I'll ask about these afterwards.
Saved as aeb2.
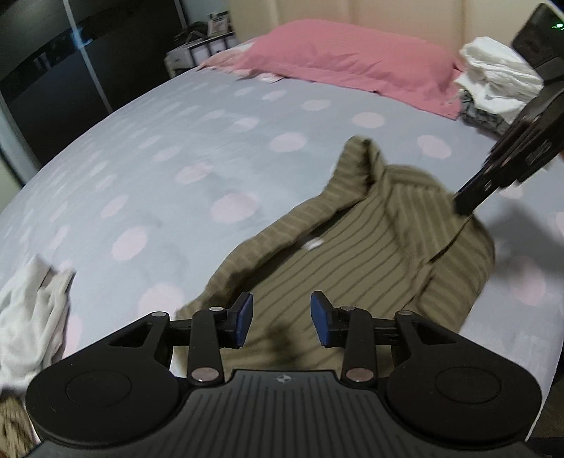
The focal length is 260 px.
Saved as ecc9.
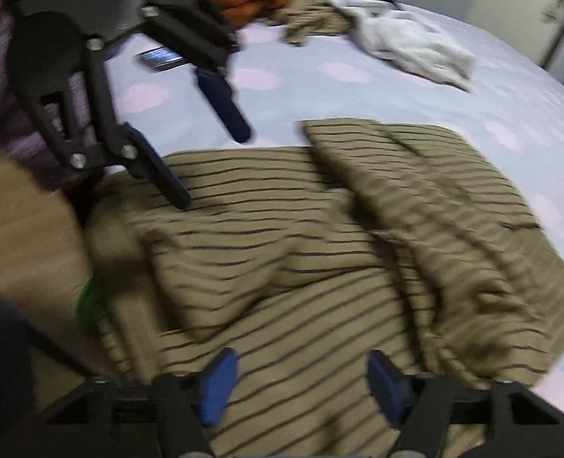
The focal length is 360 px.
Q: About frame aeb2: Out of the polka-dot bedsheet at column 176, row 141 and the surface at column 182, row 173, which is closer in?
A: The surface at column 182, row 173.
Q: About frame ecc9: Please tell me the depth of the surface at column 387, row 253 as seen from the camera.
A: 25.8 cm.
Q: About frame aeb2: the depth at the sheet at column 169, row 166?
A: 49.4 cm.
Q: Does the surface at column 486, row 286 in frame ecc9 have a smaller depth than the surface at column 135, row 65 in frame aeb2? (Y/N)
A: Y.
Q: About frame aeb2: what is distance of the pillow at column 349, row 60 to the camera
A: 59.4 cm.
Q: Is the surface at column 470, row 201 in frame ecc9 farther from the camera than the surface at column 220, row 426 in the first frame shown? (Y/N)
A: Y.
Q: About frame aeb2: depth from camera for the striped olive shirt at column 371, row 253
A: 22.2 cm.
